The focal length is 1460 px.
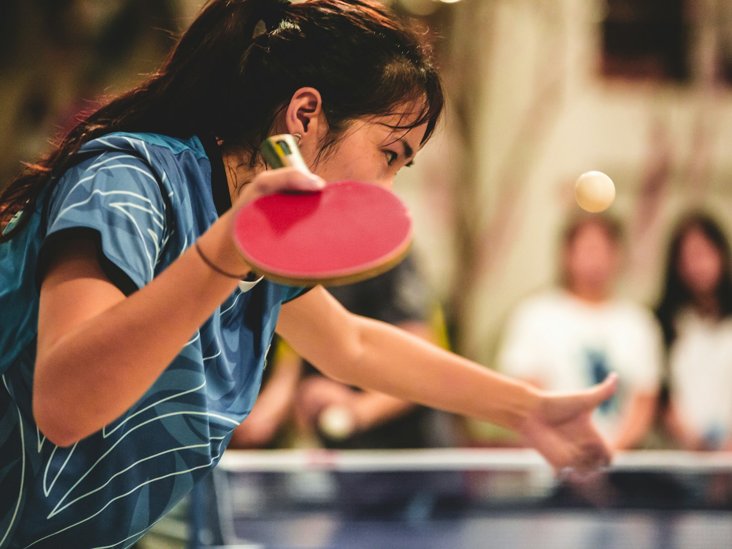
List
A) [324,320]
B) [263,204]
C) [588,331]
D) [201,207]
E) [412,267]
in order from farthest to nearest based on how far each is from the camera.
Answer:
[588,331]
[412,267]
[324,320]
[201,207]
[263,204]

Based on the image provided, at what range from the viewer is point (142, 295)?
1.54 meters

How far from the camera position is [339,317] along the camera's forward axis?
3033 mm

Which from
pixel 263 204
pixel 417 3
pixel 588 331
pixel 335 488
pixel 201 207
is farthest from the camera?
pixel 417 3

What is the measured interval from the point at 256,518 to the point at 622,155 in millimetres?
6202

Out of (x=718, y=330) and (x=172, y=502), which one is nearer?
(x=172, y=502)

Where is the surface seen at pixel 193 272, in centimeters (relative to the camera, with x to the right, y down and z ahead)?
(-18, 0, 157)

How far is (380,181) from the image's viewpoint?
2.30 meters

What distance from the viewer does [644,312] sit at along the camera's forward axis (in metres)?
8.65

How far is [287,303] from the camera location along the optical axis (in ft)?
9.84

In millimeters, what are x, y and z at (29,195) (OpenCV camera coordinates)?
(-479, -113, 2077)

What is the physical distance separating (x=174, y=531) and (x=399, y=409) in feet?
7.22

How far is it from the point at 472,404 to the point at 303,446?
6513mm

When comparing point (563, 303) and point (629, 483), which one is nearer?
point (629, 483)

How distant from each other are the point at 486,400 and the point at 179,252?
3.70ft

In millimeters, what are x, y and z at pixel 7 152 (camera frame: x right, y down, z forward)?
(-2474, -845, 10090)

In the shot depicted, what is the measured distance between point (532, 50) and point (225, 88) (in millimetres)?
7952

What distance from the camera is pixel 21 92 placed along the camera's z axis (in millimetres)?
10051

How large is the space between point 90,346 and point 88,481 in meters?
0.62

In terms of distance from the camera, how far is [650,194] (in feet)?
32.5

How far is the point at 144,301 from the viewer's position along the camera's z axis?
1536 mm

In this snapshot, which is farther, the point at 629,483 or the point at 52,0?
the point at 52,0

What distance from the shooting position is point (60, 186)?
1.85 meters
